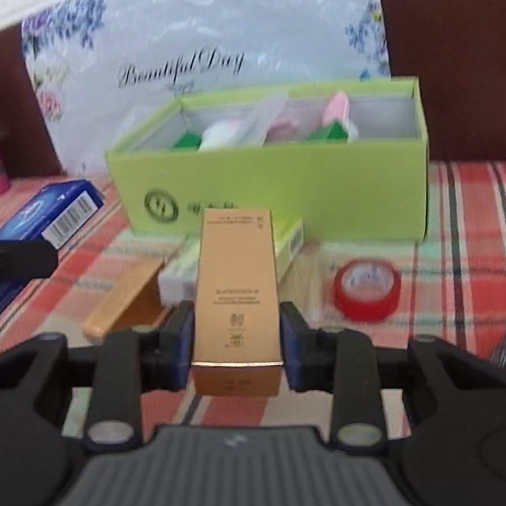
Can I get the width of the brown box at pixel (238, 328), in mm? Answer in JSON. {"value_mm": 26}
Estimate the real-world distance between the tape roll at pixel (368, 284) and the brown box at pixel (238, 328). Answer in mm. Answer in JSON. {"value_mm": 171}
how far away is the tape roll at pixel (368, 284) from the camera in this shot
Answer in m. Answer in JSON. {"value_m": 0.272}
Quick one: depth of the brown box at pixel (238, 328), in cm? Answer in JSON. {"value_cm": 12.7}
